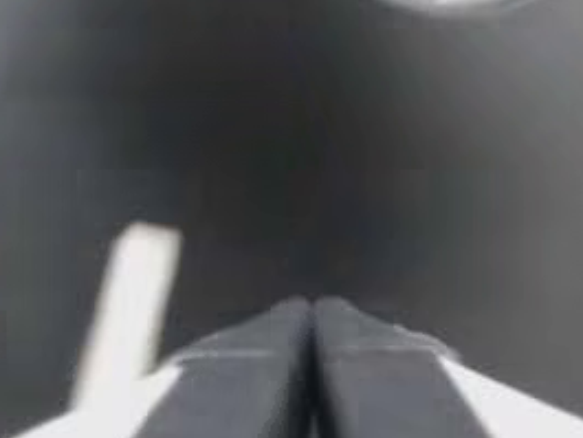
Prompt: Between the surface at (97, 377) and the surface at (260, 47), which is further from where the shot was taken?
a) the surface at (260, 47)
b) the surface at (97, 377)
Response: a) the surface at (260, 47)

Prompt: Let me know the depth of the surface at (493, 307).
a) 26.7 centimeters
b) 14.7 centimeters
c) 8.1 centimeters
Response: a) 26.7 centimeters

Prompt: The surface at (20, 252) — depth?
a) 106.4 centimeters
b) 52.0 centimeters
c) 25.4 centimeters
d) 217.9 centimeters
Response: c) 25.4 centimeters

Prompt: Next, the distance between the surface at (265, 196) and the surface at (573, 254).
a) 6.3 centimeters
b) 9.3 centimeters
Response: a) 6.3 centimeters

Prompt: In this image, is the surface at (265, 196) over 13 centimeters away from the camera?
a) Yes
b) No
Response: a) Yes

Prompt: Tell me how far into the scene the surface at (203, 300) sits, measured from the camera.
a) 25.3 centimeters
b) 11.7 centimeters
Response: a) 25.3 centimeters

